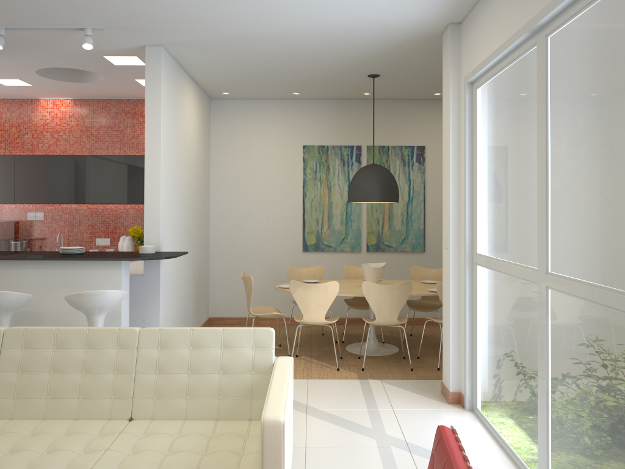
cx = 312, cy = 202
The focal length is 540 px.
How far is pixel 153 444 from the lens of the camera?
2.69 m

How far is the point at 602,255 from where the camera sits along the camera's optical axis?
96.2 inches

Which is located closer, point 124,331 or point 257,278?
point 124,331

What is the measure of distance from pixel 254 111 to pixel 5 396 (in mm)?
5301

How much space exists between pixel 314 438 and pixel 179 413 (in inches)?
48.0

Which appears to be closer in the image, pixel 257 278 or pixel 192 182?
pixel 192 182

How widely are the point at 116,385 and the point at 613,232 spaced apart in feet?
8.74

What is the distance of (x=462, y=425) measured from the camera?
13.3ft

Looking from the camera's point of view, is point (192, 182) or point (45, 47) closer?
point (45, 47)

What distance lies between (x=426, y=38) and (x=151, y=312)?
365 cm

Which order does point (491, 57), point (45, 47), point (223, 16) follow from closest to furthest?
point (491, 57) → point (223, 16) → point (45, 47)

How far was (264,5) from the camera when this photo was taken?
4189mm

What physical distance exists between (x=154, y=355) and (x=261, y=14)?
9.08ft

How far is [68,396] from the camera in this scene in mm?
3023

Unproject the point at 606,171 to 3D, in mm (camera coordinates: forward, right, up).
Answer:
(2411, 1311, 140)

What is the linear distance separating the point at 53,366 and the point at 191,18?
9.38 feet

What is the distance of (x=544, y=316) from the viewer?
3017mm

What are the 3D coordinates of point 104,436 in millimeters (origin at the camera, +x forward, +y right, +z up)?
(2796, -1079, -1209)

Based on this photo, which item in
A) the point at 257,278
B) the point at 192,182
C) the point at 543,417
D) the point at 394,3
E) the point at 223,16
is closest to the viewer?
the point at 543,417

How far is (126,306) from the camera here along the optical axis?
4.64 m

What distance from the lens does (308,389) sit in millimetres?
4863

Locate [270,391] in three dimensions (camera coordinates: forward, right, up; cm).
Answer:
(259, -20, -90)

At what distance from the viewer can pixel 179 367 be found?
307cm
